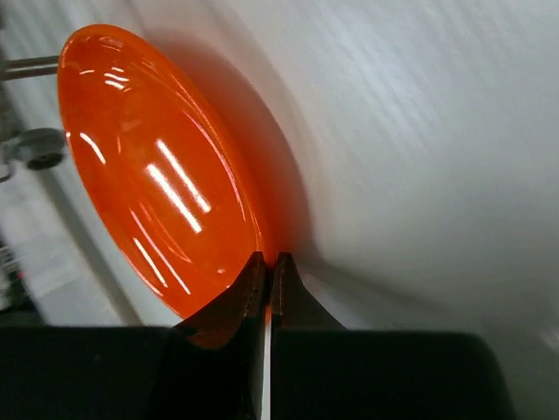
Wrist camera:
Q1. Is a plate visible? (Y/N)
A1. Y

Q2. Depth to point (26, 207), please. In centimeters, please.
A2. 47

